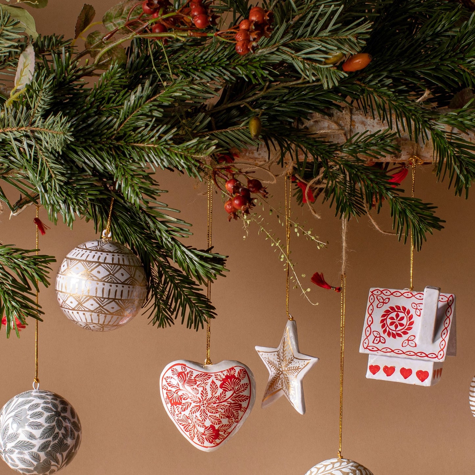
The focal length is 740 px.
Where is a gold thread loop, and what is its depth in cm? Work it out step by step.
Position in the image: (209, 282)
Opposite edges: (207, 363), (209, 178)
Apparent size = √((209 − 207)² + (363 − 178)²) = 185 px
Actual size ≈ 15.2 cm
Distance = focal length × actual size / apparent size = 740 × 15.2 / 185 = 60.8 cm
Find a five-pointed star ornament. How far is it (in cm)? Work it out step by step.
Position in the image: (286, 369)
Opposite edges: (289, 320), (295, 410)
Apparent size = √((295 − 289)² + (410 − 320)²) = 90 px
Actual size ≈ 7.6 cm
Distance = focal length × actual size / apparent size = 740 × 7.6 / 90 = 62.5 cm
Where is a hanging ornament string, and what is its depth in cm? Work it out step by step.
Position in the image: (342, 325)
Opposite edges: (340, 456), (344, 218)
Apparent size = √((344 − 340)² + (456 − 218)²) = 238 px
Actual size ≈ 20.3 cm
Distance = focal length × actual size / apparent size = 740 × 20.3 / 238 = 63.1 cm
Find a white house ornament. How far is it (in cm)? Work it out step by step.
Position in the image: (409, 335)
Opposite edges: (387, 380), (431, 287)
Apparent size = √((431 − 387)² + (380 − 287)²) = 103 px
Actual size ≈ 8.1 cm
Distance = focal length × actual size / apparent size = 740 × 8.1 / 103 = 58.2 cm
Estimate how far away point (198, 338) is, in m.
0.84
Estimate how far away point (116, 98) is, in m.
0.49
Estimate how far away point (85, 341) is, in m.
0.84
